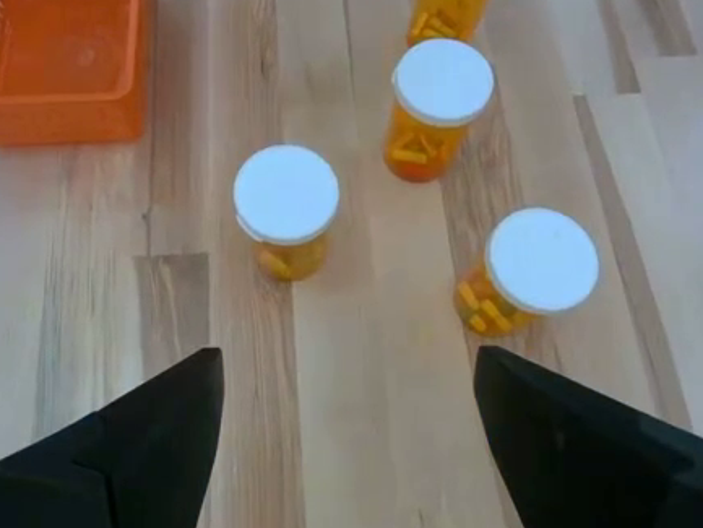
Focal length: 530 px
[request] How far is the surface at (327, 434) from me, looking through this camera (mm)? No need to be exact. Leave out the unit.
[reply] 253
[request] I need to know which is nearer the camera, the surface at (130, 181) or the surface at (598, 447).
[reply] surface at (598, 447)
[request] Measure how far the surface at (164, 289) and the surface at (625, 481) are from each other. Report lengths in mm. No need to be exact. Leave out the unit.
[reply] 243
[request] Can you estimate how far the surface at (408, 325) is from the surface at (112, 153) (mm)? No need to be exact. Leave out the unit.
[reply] 193
